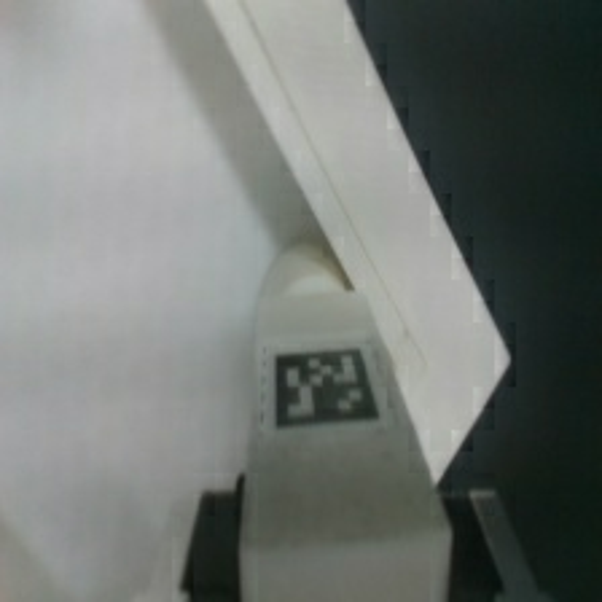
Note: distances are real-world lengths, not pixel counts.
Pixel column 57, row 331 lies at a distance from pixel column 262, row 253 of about 7 cm.
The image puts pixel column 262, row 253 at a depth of 15 cm.
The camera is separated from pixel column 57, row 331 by 14 cm.
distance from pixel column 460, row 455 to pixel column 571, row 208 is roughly 7 cm
